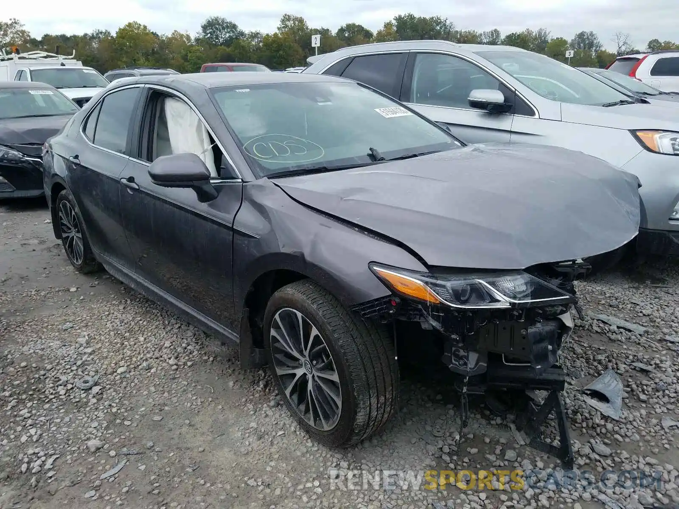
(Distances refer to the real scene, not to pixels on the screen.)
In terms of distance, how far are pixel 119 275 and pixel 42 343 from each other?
2.16 feet

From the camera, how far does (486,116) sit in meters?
4.85

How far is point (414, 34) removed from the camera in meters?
67.6

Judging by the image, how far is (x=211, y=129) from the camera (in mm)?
2865

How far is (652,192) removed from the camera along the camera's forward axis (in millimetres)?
3883

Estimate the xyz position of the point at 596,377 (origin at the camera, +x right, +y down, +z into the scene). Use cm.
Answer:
(137, 66, 296)

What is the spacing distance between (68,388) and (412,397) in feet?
6.27

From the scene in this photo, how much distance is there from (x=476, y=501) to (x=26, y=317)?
11.1ft

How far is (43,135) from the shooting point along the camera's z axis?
23.4ft

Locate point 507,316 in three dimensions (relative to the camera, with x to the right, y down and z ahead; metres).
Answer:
(0.60, 0.22, 1.98)

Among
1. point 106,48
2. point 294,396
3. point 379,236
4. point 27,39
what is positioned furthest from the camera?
point 27,39

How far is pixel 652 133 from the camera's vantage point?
13.2 feet

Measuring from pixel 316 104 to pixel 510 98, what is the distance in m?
2.23

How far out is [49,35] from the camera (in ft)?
213

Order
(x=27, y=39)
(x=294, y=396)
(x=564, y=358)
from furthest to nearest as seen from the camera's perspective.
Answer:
1. (x=27, y=39)
2. (x=564, y=358)
3. (x=294, y=396)

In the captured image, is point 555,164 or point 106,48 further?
point 106,48

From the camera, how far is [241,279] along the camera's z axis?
2.66m

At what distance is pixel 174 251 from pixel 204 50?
52.2 meters

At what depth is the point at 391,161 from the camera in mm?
2908

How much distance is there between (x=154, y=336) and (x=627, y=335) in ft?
9.83

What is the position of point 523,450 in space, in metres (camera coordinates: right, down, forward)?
(0.81, 0.86, 2.43)

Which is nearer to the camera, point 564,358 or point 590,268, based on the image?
point 590,268

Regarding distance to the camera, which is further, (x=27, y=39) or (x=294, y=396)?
(x=27, y=39)
